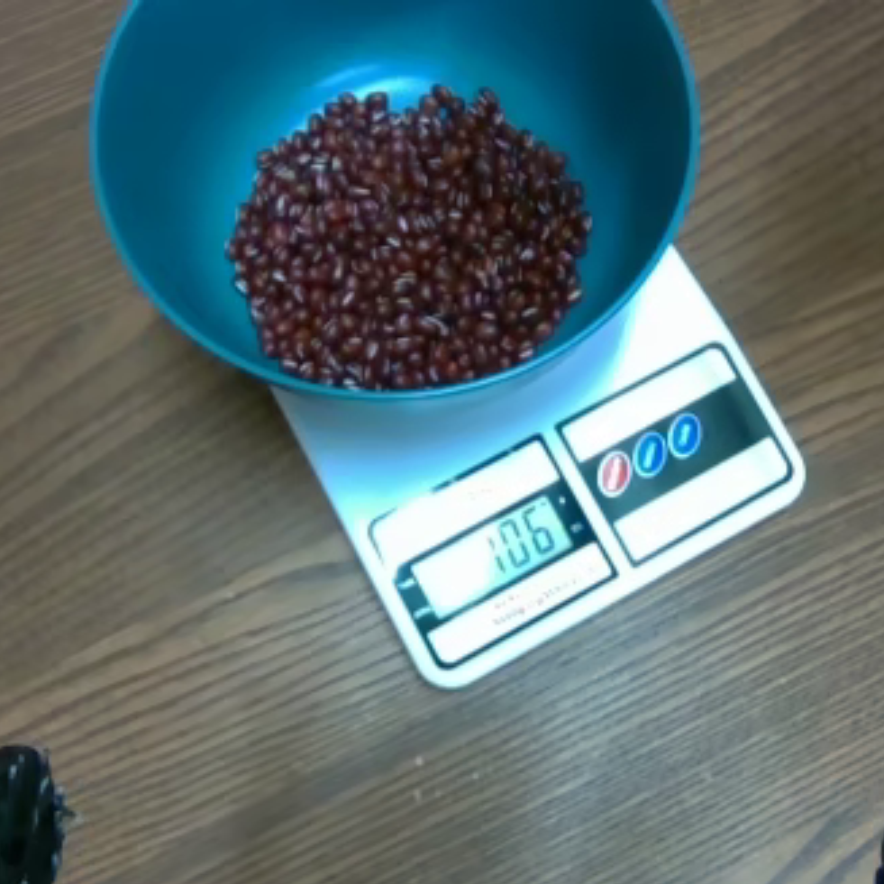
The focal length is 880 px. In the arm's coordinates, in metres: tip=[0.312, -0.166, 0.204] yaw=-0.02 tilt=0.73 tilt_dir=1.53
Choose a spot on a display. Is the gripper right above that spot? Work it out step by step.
Display: pixel (517, 542)
Going straight down, the gripper lands at: (469, 756)
Error right in the image ≈ 0.015 m
Error up in the image ≈ 0.071 m
Image right, in the arm's axes = (cos(yaw), sin(yaw)) = (cos(-0.02), sin(-0.02)) = (1.000, -0.020)
Image up, in the arm's axes = (-sin(yaw), cos(yaw)) = (0.020, 1.000)
Move = error right · image right + error up · image up = 0.015 · (1.000, -0.020) + 0.071 · (0.020, 1.000) = (0.016, 0.071) m
New position = tip + move = (0.312, -0.166) + (0.016, 0.071) = (0.328, -0.095) m
Length of the move = √(0.016² + 0.071²) = 0.073 m
Lined up (within 0.02 m)? 0.073 ≥ 0.02, so no
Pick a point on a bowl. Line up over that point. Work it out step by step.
Bowl: pixel (223, 71)
Going straight down, the gripper lands at: (469, 756)
Error right in the image ≈ -0.084 m
Error up in the image ≈ 0.211 m
Image right, in the arm's axes = (cos(yaw), sin(yaw)) = (cos(-0.02), sin(-0.02)) = (1.000, -0.020)
Image up, in the arm's axes = (-sin(yaw), cos(yaw)) = (0.020, 1.000)
Move = error right · image right + error up · image up = -0.084 · (1.000, -0.020) + 0.211 · (0.020, 1.000) = (-0.080, 0.213) m
New position = tip + move = (0.312, -0.166) + (-0.080, 0.213) = (0.232, 0.047) m
Length of the move = √((-0.080)² + 0.213²) = 0.228 m
Lined up before moving (within 0.02 m)? 0.228 ≥ 0.02, so no
